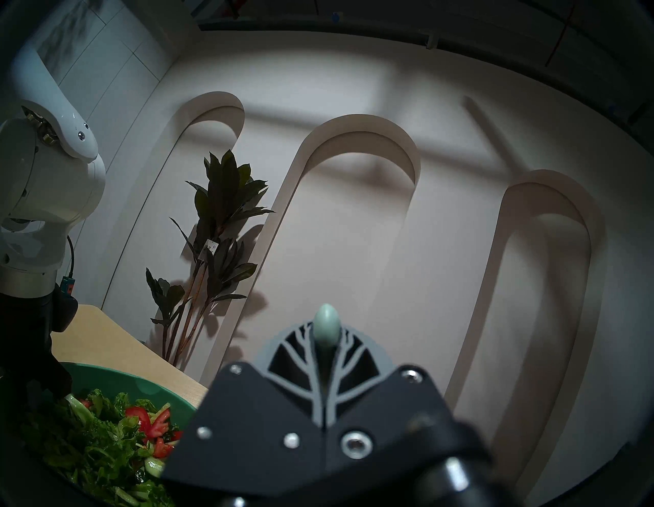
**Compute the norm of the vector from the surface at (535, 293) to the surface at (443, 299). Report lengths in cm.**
The direct distance between the surface at (535, 293) and the surface at (443, 299) works out to 67.2 cm.

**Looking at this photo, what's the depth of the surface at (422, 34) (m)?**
Relative to the camera, the surface at (422, 34) sits at a depth of 1.598 m.

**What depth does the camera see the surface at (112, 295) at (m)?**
The estimated depth of the surface at (112, 295) from the camera is 1.884 m.

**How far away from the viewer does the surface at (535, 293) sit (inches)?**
The surface at (535, 293) sits 53.4 in from the camera.

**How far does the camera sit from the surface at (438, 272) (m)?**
Seen from the camera, the surface at (438, 272) lies at a depth of 1.317 m.

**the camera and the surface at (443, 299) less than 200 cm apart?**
Yes.

